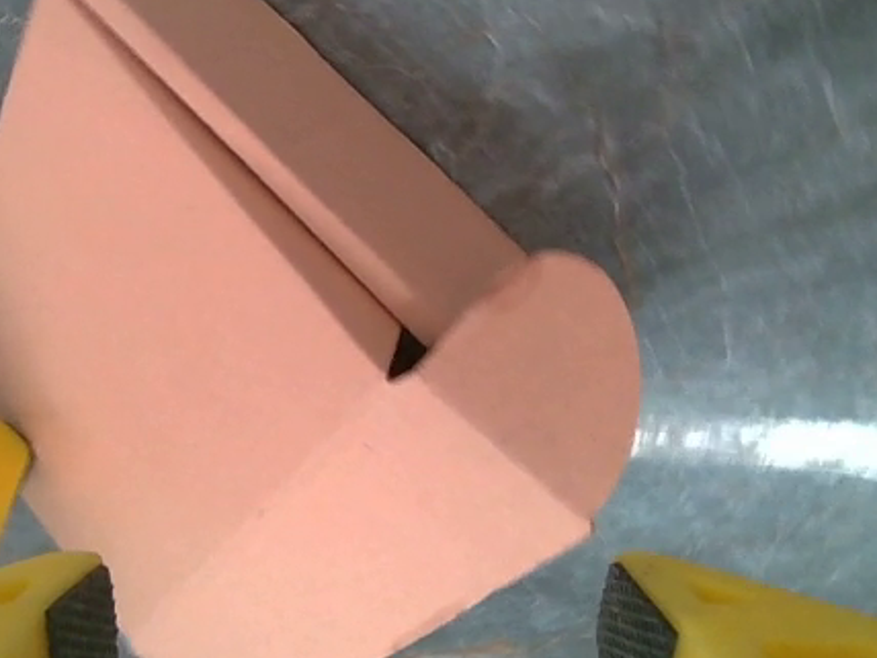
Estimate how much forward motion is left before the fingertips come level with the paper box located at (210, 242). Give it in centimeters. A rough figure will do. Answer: about 7 centimeters
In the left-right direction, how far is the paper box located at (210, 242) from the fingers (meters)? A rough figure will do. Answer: left by 0.03 meters
